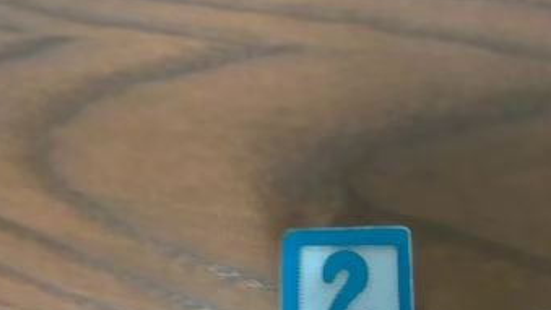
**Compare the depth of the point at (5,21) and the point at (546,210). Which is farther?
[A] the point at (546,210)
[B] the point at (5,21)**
[B]

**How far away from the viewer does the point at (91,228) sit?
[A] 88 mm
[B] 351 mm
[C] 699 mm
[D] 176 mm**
[D]

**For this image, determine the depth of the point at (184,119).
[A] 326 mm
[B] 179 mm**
[B]

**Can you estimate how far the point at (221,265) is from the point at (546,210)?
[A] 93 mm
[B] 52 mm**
[A]

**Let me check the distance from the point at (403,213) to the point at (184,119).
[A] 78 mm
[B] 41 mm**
[A]

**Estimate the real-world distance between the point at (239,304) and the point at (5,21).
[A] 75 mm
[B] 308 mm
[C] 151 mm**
[C]

